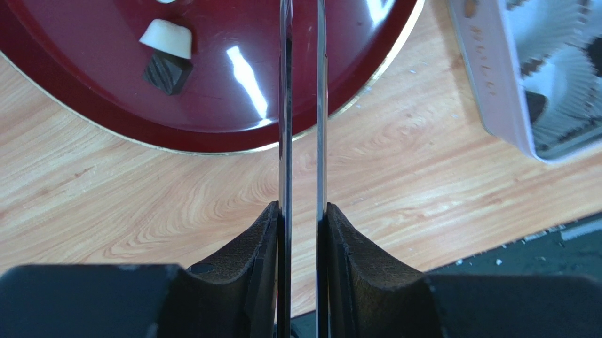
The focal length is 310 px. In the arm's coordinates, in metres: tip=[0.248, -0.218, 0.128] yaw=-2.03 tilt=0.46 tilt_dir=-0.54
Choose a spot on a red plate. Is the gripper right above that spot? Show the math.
Red plate: at (69, 42)
Going straight down, the gripper lands at: (299, 136)
Gap right in the picture: about -0.166 m
Gap up in the picture: about 0.073 m
Picture right, in the arm's axes = (cos(yaw), sin(yaw)) = (cos(-2.03), sin(-2.03)) = (-0.443, -0.896)
Picture up, in the arm's axes = (-sin(yaw), cos(yaw)) = (0.896, -0.443)
Move = gap right * picture right + gap up * picture up = -0.166 * (-0.443, -0.896) + 0.073 * (0.896, -0.443) = (0.139, 0.116) m
Target = tip + move = (0.248, -0.218) + (0.139, 0.116) = (0.387, -0.102) m
Distance to move = sqrt(0.139^2 + 0.116^2) = 0.181 m
Lined up (within 0.02 m)? 0.181 >= 0.02, so no
